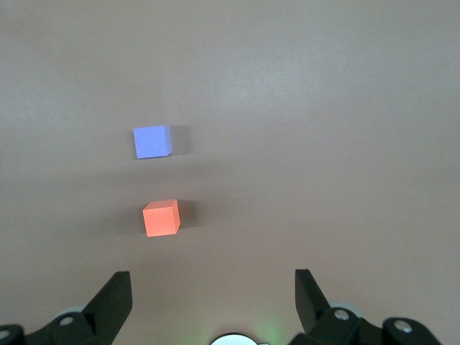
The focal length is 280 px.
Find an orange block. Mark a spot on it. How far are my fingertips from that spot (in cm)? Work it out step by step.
Where the fingertips would meet: pixel (213, 274), depth ≈ 16.4 cm
Orange block: pixel (162, 219), depth ≈ 57.7 cm
Ahead = object depth - fingertip depth = 57.7 - 16.4 = 41.3 cm
Right of the fingertips ≈ -13.4 cm
Down from the fingertips ≈ 3.6 cm
Straight-line distance = sqrt(ahead^2 + right^2 + down^2) = sqrt(41.3^2 + (-13.4)^2 + 3.6^2) = 43.6 cm
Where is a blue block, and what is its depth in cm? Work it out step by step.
Location: (152, 140)
Edge pixels: (151, 126), (154, 157)
Size in the image = sqrt((154 - 151)^2 + (157 - 126)^2) = 31 px
True size ≈ 6.0 cm
Distance = focal length * true size / size in the image = 280 * 6.0 / 31 = 54.2 cm
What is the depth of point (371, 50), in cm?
57.4
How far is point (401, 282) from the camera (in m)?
0.683
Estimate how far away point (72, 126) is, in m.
0.594
